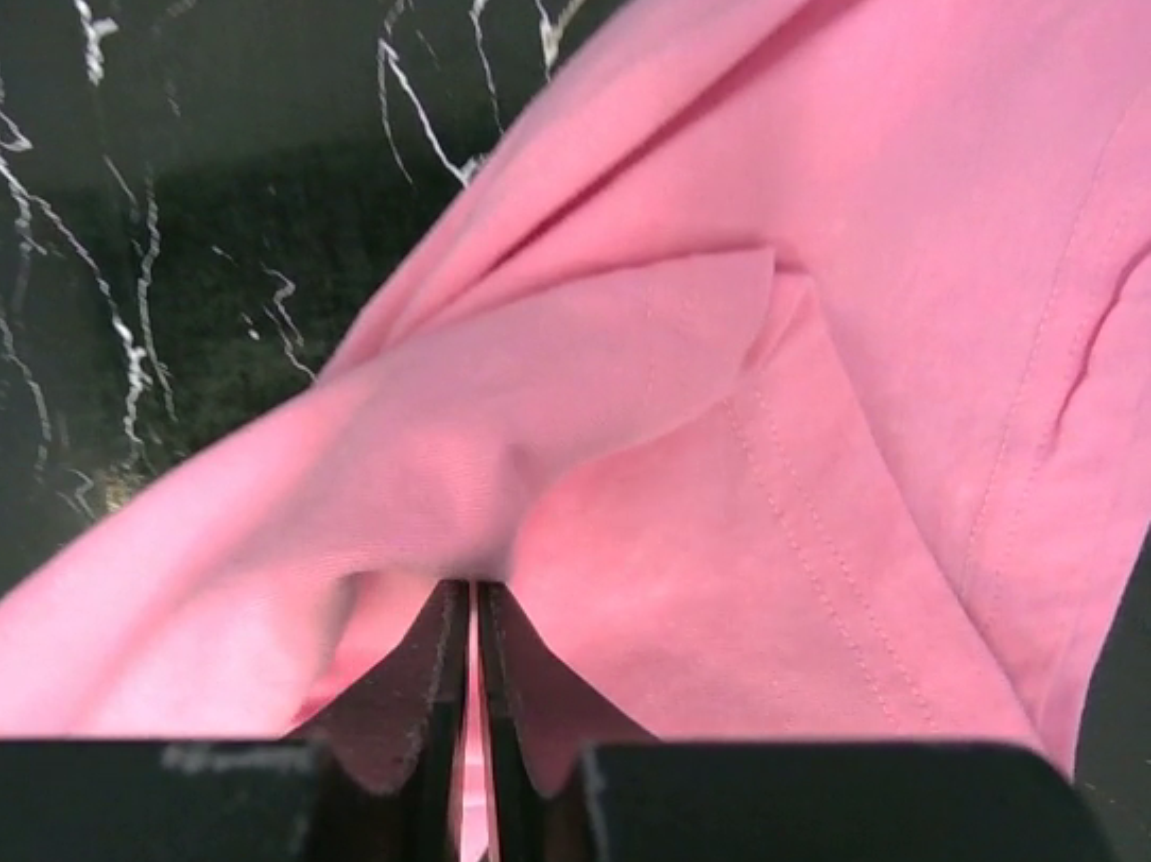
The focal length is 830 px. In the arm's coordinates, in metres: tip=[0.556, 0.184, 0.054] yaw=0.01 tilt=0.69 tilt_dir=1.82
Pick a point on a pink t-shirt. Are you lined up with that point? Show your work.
Pink t-shirt: at (642, 400)
Going straight down, the gripper lands at: (495, 561)
Error right in the image ≈ 0.029 m
Error up in the image ≈ 0.035 m
Image right, in the arm's axes = (cos(yaw), sin(yaw)) = (cos(0.01), sin(0.01)) = (1.000, 0.010)
Image up, in the arm's axes = (-sin(yaw), cos(yaw)) = (-0.010, 1.000)
Move = error right × image right + error up × image up = 0.029 × (1.000, 0.010) + 0.035 × (-0.010, 1.000) = (0.029, 0.035) m
Target = tip + move = (0.556, 0.184) + (0.029, 0.035) = (0.585, 0.219) m
Distance to move = √(0.029² + 0.035²) = 0.045 m
Lined up (within 0.02 m)? 0.045 ≥ 0.02, so no
